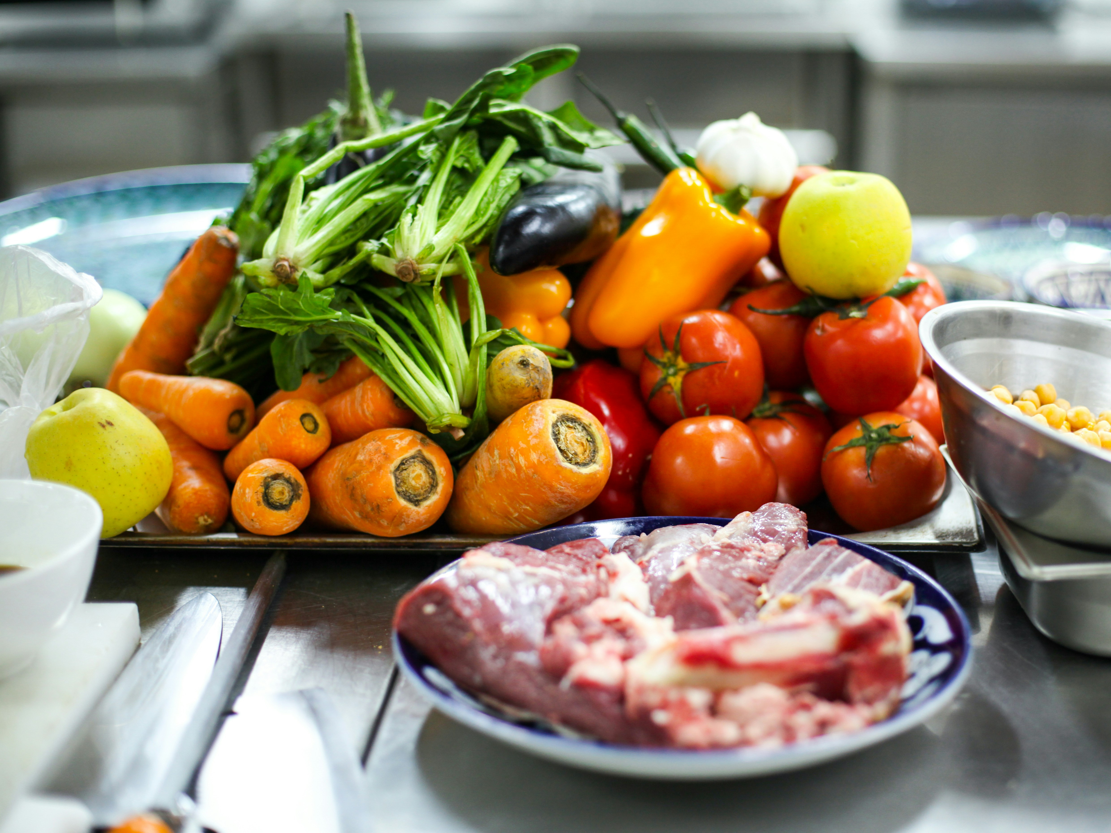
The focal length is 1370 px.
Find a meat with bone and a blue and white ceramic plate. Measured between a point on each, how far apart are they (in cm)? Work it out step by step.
Meat with bone: at (639, 654), depth: about 62.9 cm
Blue and white ceramic plate: at (732, 763), depth: about 58.4 cm
Difference across the image: about 5.5 cm
Depth difference = 62.9 - 58.4 = 4.5 cm
Total distance = sqrt(difference across the image^2 + depth difference^2) = sqrt(5.5^2 + 4.5^2) = 7.1 cm
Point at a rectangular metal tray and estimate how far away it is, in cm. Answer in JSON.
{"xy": [819, 517], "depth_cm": 85.1}
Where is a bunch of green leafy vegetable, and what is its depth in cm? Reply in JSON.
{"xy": [407, 245], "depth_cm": 82.8}
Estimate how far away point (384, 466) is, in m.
0.78
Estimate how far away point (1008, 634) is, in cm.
74.0
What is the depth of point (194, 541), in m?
0.80
